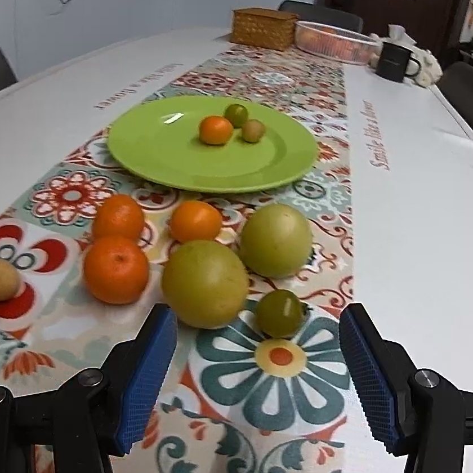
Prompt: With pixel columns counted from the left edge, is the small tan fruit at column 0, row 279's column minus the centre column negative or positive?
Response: negative

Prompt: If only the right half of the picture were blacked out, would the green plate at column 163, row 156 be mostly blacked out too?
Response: no

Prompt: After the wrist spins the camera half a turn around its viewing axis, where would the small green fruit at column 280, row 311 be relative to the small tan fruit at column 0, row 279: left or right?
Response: left

